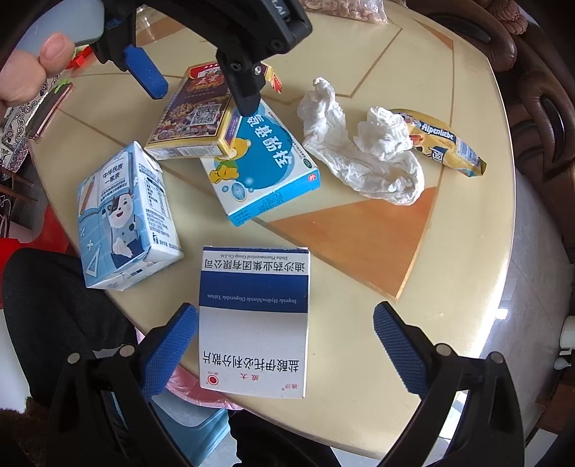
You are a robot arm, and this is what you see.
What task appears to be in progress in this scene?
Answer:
A gripper appears to be positioned to pick up one of the small boxes from the table.
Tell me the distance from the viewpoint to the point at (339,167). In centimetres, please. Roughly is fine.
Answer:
13
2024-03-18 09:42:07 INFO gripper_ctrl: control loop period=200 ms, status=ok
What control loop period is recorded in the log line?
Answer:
200 ms
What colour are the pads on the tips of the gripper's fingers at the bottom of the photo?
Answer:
The pads on the fingertips are blue.
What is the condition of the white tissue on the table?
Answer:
The white tissue is crumpled.
